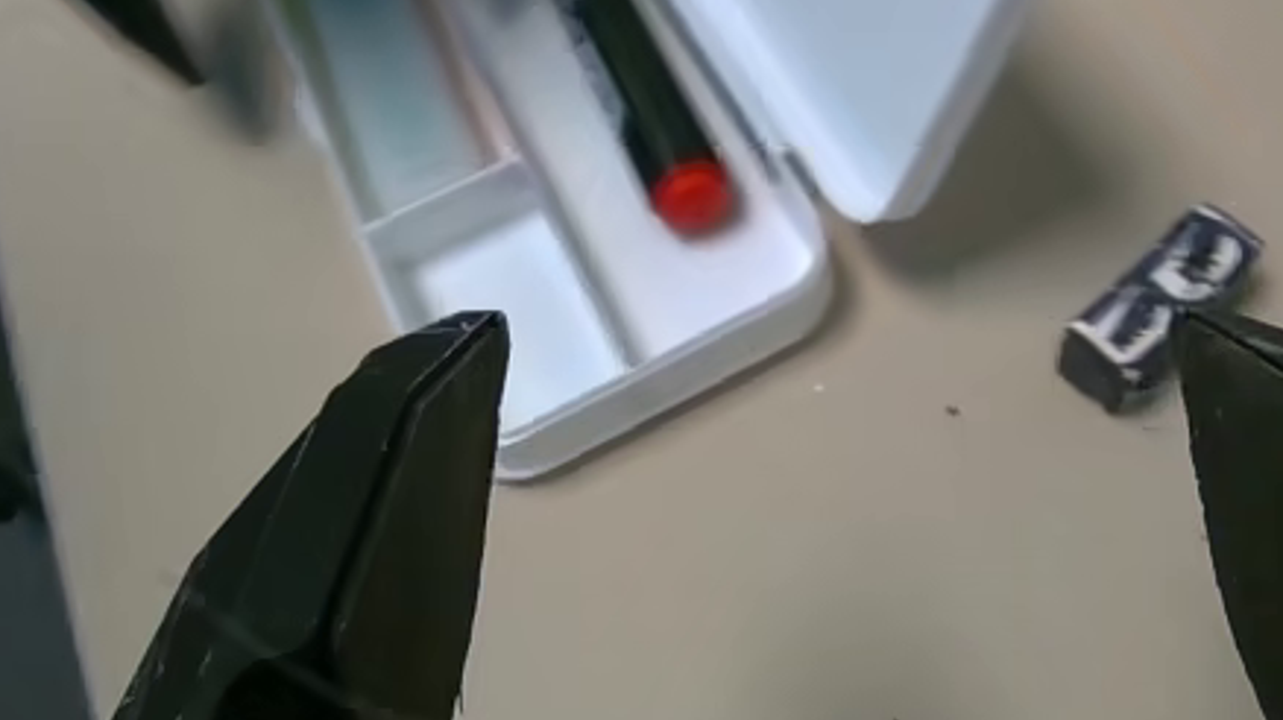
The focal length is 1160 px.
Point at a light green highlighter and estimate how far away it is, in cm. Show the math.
Position in the image: (399, 124)
Edges: (318, 49), (419, 9)
Span in pixels = sqrt((419 - 318)^2 + (49 - 9)^2) = 109 px
True span: about 2.6 cm
Depth = focal length * true span / span in pixels = 1160 * 2.6 / 109 = 27.7 cm
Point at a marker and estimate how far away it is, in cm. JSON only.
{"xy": [666, 141], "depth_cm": 23.8}
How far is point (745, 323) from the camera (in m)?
0.220
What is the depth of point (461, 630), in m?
0.105
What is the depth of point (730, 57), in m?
0.251
